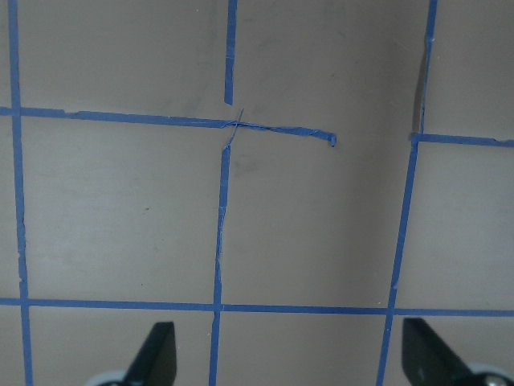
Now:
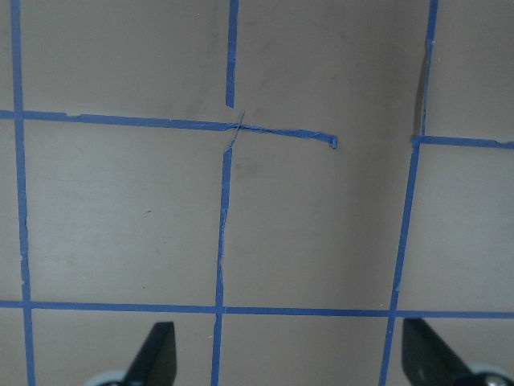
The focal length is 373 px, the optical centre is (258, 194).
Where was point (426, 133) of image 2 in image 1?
[424, 131]
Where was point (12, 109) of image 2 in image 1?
[9, 106]
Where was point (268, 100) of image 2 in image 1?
[267, 98]
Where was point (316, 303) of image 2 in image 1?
[315, 301]
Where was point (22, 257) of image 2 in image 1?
[19, 255]
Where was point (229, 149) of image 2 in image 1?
[227, 147]
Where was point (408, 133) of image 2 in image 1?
[407, 131]
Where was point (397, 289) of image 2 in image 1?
[395, 286]
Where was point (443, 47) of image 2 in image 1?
[442, 45]
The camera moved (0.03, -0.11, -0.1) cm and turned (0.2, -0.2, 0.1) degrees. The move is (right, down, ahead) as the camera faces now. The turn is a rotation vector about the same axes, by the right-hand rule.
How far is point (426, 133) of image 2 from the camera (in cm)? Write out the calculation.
Match in image 1: (424, 131)
Lens distortion: small
Without the rotation = (424, 131) rotated by (-0.2, 0.2, -0.1) degrees = (425, 132)
Disparity in x = 425 - 426 = -1 px, too small to triangulate
Estimated depth ≈ 47.1 cm
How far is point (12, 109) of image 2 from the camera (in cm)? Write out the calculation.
Match in image 1: (9, 106)
Lens distortion: small
Without the rotation = (9, 106) rotated by (-0.2, 0.2, -0.1) degrees = (11, 108)
Disparity in x = 11 - 12 = -1 px, too small to triangulate
Estimated depth ≈ 43.2 cm
